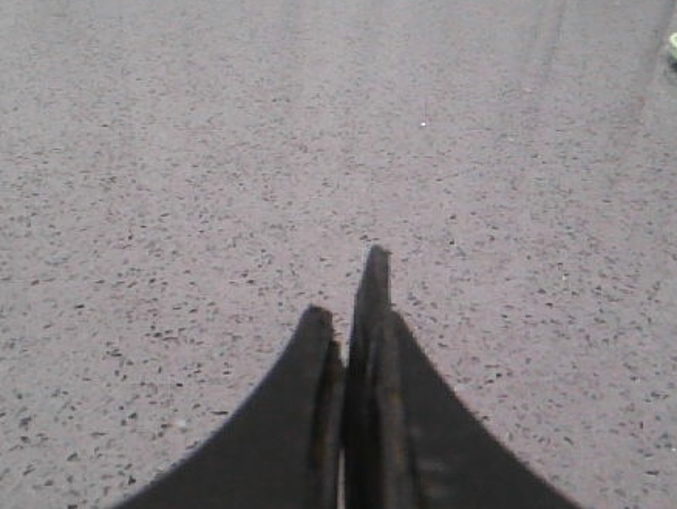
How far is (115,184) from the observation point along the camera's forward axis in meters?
0.317

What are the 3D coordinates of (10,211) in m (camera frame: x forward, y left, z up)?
(0.295, 0.125, 0.017)

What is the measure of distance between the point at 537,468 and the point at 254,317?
0.097 m

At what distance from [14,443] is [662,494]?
0.163 metres

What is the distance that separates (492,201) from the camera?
32.1 centimetres

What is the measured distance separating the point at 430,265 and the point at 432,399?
194 millimetres

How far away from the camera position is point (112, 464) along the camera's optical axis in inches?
7.67

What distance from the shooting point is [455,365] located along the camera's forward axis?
230mm

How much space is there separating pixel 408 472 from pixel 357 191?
25.7cm

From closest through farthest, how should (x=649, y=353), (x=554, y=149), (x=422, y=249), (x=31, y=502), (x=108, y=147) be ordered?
1. (x=31, y=502)
2. (x=649, y=353)
3. (x=422, y=249)
4. (x=108, y=147)
5. (x=554, y=149)

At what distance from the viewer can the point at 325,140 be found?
0.368m

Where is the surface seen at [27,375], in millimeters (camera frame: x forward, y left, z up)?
(220, 87, -33)

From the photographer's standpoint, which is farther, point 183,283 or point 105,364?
point 183,283

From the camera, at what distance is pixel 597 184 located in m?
0.339

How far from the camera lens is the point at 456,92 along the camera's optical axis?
43.5 centimetres

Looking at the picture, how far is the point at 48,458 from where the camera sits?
0.643ft

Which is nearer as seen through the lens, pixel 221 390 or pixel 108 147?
pixel 221 390

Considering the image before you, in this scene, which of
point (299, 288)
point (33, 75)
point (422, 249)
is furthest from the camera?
point (33, 75)

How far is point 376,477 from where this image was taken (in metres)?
0.080

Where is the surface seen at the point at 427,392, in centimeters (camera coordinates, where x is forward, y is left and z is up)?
(8.6, -1.0, -1.5)

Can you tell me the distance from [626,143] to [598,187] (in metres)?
0.060

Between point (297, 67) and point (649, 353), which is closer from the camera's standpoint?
point (649, 353)

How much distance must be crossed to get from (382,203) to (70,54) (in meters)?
0.248
